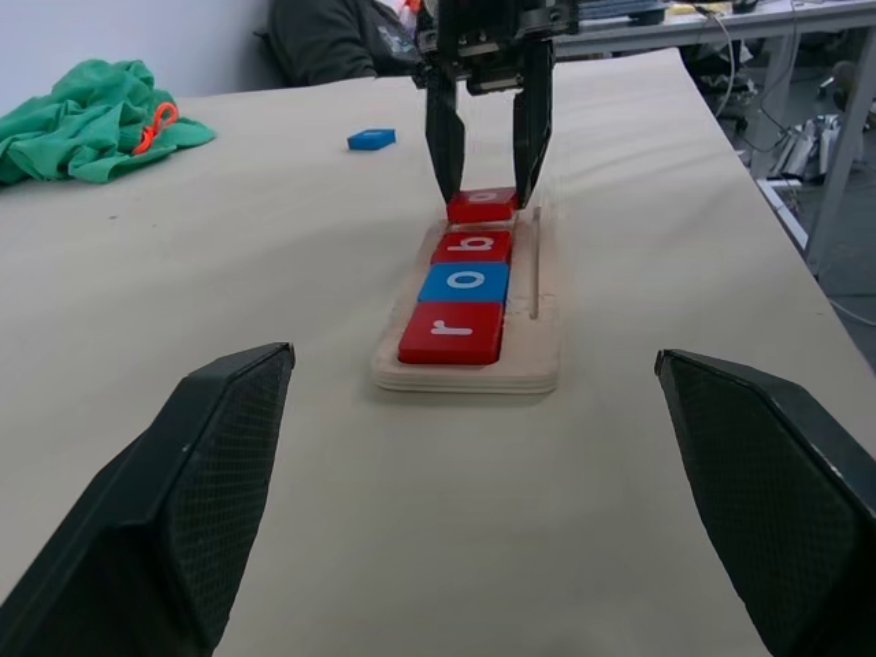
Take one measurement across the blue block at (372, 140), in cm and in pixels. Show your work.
Real size ≈ 3.6 cm
Edge pixels: (348, 140), (394, 140)
Size in the image = 394 − 348 = 46 px
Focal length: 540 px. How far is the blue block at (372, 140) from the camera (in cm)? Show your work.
Distance from the camera = focal length × real size / size in the image = 540 × 3.6 / 46 = 42.3 cm
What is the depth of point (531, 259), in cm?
22.4
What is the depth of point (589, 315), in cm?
19.8
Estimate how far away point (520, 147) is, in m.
0.261
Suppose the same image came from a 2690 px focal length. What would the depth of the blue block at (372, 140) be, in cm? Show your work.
Distance from the camera = focal length × real size / size in the image = 2690 × 3.6 / 46 = 210.5 cm
